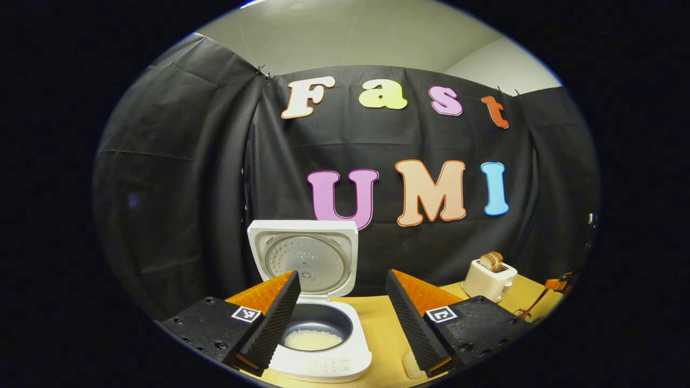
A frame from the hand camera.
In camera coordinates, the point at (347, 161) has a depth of 71.2 cm.
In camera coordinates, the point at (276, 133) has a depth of 74.6 cm.
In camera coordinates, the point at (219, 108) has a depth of 48.1 cm.
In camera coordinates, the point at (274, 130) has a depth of 74.5 cm.
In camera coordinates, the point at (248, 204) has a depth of 68.2 cm.
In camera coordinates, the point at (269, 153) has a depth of 73.1 cm.
